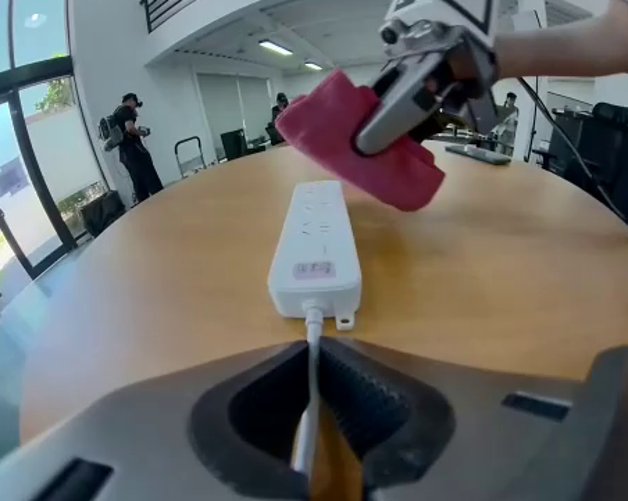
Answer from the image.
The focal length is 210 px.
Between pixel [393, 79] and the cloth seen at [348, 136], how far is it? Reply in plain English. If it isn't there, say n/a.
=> Roughly 0.089 meters in a straight line.
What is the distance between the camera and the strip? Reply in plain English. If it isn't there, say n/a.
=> Around 0.139 meters.
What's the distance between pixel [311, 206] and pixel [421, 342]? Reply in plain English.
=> I get 0.130 meters.
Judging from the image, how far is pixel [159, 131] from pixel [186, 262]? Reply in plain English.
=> Around 4.208 meters, point to point.
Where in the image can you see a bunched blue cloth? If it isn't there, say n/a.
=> n/a
